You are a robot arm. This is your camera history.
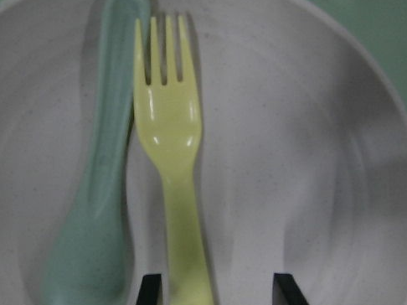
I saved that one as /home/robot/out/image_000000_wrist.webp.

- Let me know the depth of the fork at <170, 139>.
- The fork at <170, 139> has a depth from the camera of 6 inches.
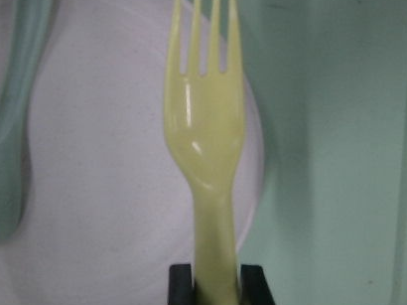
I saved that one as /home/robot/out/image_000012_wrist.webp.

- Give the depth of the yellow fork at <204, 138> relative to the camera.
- The distance between the camera and the yellow fork at <204, 138> comes out to 6 inches.
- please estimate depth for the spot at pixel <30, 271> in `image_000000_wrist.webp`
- The camera sees the spot at pixel <30, 271> in `image_000000_wrist.webp` at a depth of 7 inches.
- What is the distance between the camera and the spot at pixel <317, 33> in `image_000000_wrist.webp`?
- Relative to the camera, the spot at pixel <317, 33> in `image_000000_wrist.webp` sits at a depth of 5 inches.
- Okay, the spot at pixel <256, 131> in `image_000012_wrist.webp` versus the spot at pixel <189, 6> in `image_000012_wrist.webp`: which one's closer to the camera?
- Of the two, the spot at pixel <256, 131> in `image_000012_wrist.webp` and the spot at pixel <189, 6> in `image_000012_wrist.webp`, the one nearest the camera is the spot at pixel <189, 6> in `image_000012_wrist.webp`.
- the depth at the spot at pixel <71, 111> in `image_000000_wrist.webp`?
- The depth of the spot at pixel <71, 111> in `image_000000_wrist.webp` is 6 inches.
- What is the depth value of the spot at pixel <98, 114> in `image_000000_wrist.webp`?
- The scene depth at the spot at pixel <98, 114> in `image_000000_wrist.webp` is 6 inches.
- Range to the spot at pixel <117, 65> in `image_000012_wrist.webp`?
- The spot at pixel <117, 65> in `image_000012_wrist.webp` has a depth from the camera of 9 inches.
